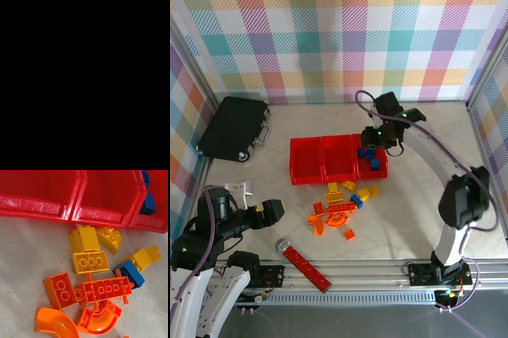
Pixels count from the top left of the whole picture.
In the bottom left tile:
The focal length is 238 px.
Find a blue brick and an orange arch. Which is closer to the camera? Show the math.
Blue brick: pixel (129, 273), depth ~ 40.0 cm
Orange arch: pixel (60, 331), depth ~ 32.2 cm
Depths: 32.2 < 40.0
Answer: orange arch
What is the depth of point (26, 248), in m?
0.34
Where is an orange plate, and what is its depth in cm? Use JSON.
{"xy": [105, 289], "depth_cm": 37.2}
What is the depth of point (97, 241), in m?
0.38
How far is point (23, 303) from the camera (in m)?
0.32
